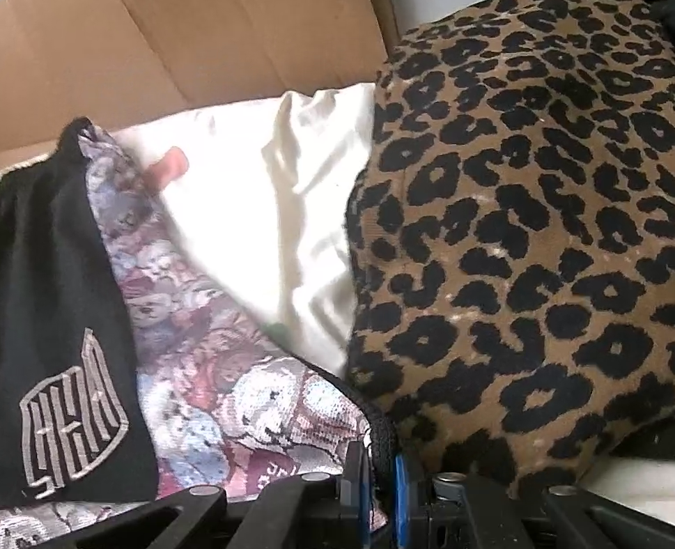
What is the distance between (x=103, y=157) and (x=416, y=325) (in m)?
0.329

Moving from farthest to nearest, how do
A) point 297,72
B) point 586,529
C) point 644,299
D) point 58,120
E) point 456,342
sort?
1. point 58,120
2. point 297,72
3. point 456,342
4. point 644,299
5. point 586,529

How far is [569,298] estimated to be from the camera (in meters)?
0.182

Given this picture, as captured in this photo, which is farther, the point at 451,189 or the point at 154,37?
the point at 154,37

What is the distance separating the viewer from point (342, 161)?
13.42 inches

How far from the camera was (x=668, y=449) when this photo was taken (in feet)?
0.538

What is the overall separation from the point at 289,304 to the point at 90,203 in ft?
0.689

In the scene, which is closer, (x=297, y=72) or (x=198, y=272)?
(x=198, y=272)

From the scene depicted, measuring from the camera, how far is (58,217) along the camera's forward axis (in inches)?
14.72

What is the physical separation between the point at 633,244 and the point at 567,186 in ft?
0.124

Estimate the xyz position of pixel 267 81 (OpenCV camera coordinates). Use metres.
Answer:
(-0.065, -0.175, 0.443)

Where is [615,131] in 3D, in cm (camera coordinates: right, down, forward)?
(13.8, -7.6, 22.8)

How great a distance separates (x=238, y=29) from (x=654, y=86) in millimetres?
326

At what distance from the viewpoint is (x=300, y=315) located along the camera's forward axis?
27.1 centimetres

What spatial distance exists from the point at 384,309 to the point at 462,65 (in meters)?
0.147

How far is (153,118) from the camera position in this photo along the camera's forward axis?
20.52 inches

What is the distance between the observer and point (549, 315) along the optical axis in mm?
183

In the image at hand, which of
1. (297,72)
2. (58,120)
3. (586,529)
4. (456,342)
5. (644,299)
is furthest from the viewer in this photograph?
(58,120)

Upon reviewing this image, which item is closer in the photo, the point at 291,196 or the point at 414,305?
the point at 414,305

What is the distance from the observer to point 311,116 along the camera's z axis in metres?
0.387

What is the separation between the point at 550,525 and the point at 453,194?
6.27 inches

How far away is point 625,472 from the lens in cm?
17.0

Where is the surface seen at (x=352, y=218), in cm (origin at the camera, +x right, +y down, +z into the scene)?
(0.7, -2.6, 23.6)
